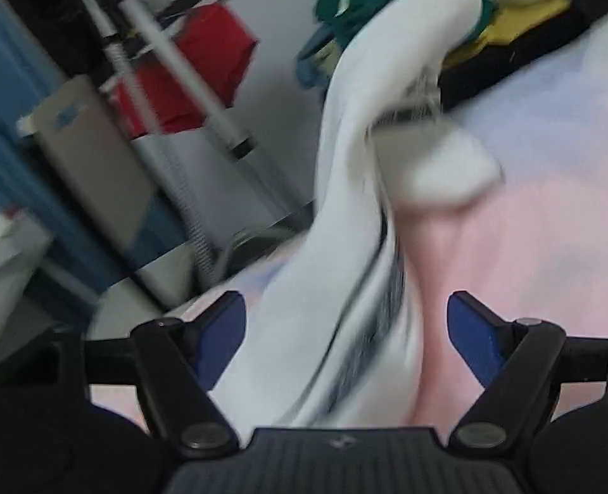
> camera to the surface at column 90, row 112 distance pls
42.1 inches
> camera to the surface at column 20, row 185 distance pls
71.9 inches
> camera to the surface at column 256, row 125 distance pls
65.3 inches
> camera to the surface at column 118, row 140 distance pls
46.0 inches
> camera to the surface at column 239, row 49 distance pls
46.3 inches
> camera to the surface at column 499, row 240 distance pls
12.0 inches
